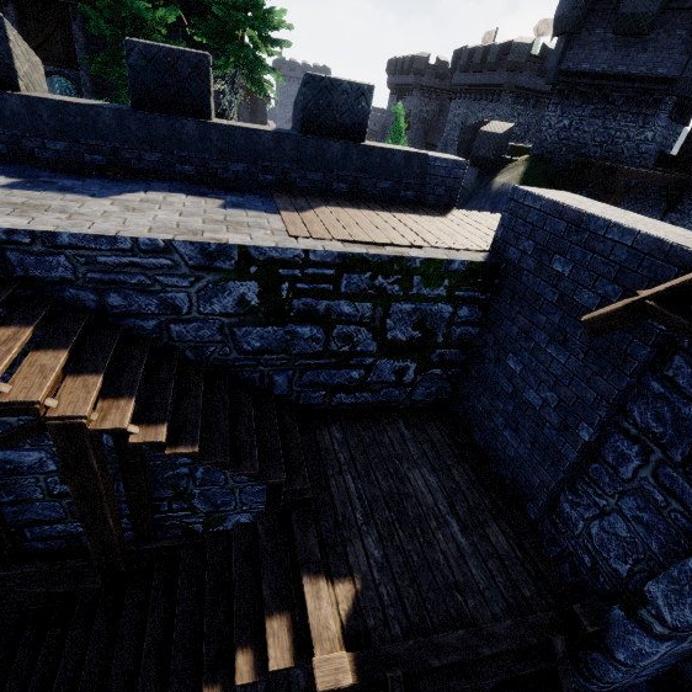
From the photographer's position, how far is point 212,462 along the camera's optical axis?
4349 mm

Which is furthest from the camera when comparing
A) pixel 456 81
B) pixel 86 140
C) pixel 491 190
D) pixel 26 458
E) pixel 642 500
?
pixel 456 81

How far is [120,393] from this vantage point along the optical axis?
422 cm

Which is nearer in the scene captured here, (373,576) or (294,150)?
(373,576)

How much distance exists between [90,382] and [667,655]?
6716 mm

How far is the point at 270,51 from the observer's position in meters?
22.9

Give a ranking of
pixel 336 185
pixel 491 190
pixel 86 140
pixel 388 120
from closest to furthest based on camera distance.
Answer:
pixel 86 140 < pixel 336 185 < pixel 491 190 < pixel 388 120

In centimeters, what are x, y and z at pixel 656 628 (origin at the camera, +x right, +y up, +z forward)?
(297, -271, 376)

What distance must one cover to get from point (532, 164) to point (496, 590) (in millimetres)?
20883

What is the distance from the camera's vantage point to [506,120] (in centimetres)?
3608

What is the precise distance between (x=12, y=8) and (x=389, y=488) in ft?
97.0

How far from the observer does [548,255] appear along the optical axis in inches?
210

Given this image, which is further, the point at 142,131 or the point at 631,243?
the point at 142,131

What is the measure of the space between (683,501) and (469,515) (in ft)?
7.86

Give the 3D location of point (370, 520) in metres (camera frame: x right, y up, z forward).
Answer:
(0.31, -2.31, 5.12)

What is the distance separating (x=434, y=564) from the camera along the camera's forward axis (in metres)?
4.74

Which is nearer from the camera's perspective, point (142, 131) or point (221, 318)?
point (221, 318)

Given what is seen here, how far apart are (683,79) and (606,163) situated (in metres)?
3.73

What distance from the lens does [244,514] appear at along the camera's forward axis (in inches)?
306

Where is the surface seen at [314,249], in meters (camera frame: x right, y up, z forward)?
(-0.42, 1.26, 5.23)

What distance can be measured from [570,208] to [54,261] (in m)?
6.19

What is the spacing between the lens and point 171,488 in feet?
22.6

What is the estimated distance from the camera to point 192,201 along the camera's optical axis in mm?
6435
